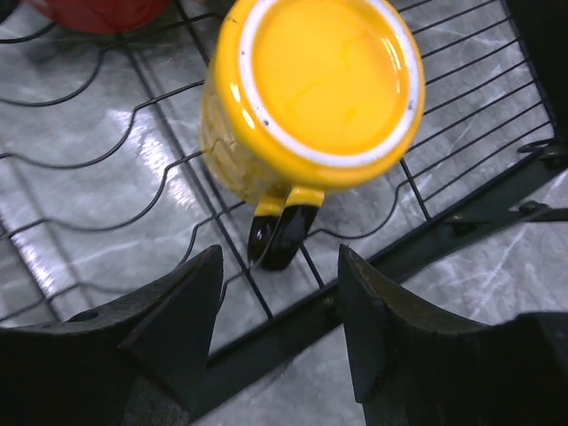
Which way would you flick the red mug near (101, 17), left or right from the camera's view, to shrink its gap to the yellow mug near (314, 90)? -> right
Is it accurate to tell a viewer of this photo that the red mug near (101, 17) sits on the right side of the yellow mug near (314, 90)? -> no
